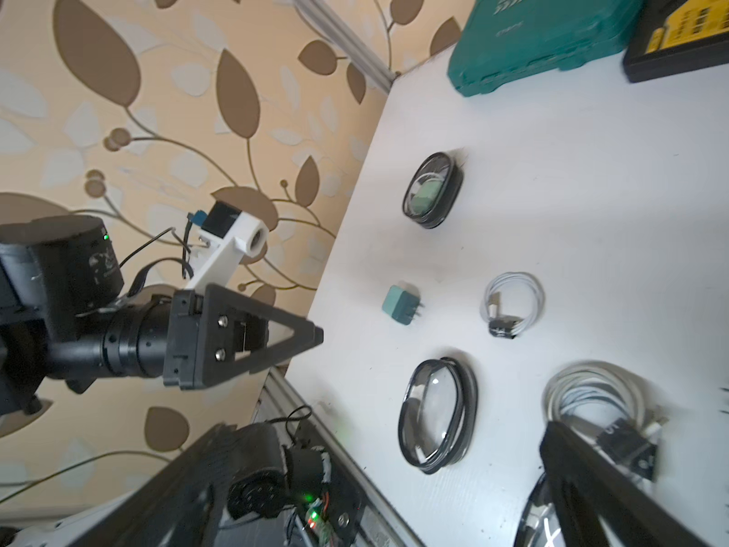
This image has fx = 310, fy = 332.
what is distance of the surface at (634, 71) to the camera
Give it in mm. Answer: 278 millimeters.
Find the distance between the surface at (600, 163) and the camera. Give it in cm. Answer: 29.2 centimeters.
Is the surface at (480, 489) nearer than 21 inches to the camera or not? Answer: Yes.
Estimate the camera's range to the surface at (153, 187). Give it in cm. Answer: 57.9 centimeters.
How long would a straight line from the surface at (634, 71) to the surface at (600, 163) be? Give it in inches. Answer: 3.3 inches.
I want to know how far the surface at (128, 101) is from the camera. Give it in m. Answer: 0.548 meters.
